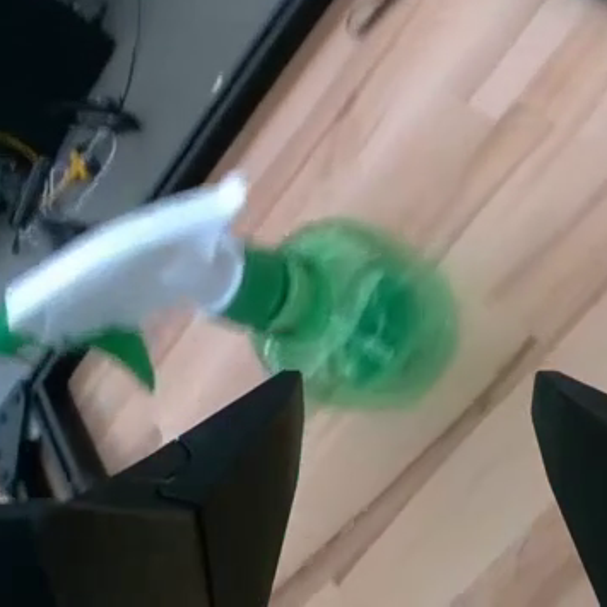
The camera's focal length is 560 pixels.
<question>Figure out whether the green spray bottle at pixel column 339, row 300 lies left or right of the hand.
a. right
b. left</question>
<answer>b. left</answer>
<question>How far does the hand have to reach forward to get level with the green spray bottle?
a. 2.2 inches
b. 4.6 inches</question>
<answer>b. 4.6 inches</answer>
